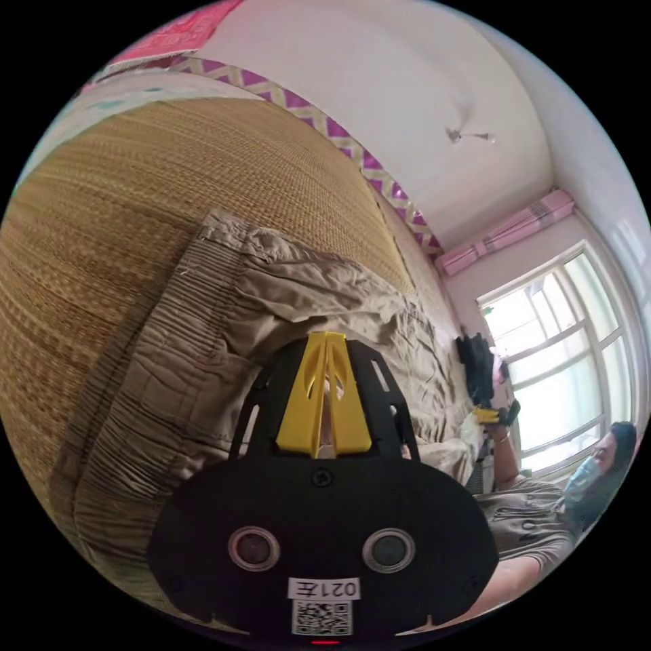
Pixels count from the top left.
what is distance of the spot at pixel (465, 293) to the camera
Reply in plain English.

Close to 319cm.

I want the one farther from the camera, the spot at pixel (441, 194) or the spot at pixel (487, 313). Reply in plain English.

The spot at pixel (487, 313) is further.

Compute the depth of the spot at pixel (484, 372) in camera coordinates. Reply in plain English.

146cm, roughly.

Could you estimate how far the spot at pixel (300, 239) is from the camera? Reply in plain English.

About 45cm from the camera.

